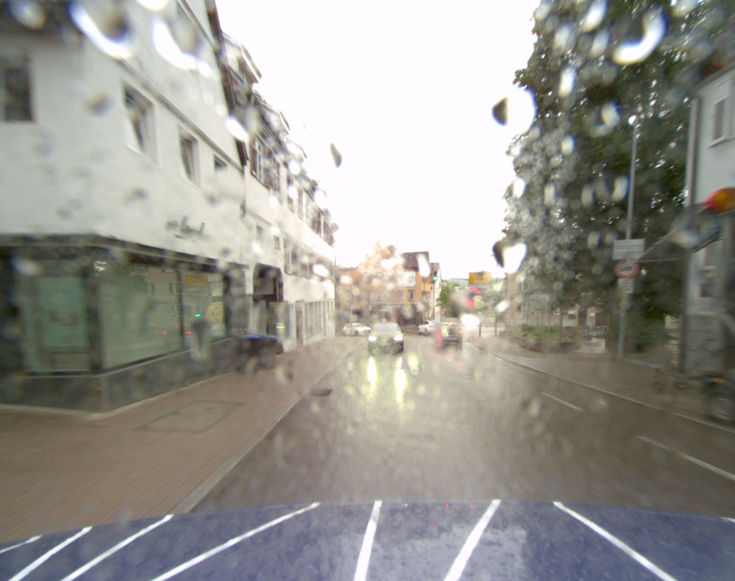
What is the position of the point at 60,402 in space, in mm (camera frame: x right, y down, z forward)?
(-4597, 1695, 5252)

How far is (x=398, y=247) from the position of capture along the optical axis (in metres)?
66.9

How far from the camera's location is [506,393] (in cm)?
747

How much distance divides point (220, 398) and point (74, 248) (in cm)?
362

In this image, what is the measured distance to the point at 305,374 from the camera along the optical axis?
1068 cm

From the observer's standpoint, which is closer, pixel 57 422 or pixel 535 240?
pixel 57 422

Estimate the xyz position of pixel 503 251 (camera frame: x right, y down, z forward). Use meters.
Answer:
(6.82, -1.90, 17.52)

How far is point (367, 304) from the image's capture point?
57.8 m

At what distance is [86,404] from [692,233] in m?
10.3

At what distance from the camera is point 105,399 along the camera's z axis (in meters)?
5.45

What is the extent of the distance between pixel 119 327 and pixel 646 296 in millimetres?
16525

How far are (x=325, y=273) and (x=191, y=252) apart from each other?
19170 millimetres

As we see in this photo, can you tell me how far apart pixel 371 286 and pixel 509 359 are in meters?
43.8

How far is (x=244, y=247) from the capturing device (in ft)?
37.2

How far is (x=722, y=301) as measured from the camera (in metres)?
5.06

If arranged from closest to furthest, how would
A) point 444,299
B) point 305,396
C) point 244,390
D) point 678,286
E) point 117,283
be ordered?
point 117,283, point 305,396, point 244,390, point 678,286, point 444,299

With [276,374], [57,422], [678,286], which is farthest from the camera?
[678,286]

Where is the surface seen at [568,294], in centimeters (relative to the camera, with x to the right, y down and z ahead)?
(892, 20, 1518)

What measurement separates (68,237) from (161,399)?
3228 millimetres

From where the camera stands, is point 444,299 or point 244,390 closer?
point 244,390

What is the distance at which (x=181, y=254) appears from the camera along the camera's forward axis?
773 cm

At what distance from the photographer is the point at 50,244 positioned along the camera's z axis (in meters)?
5.38

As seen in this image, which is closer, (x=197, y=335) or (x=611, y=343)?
(x=197, y=335)
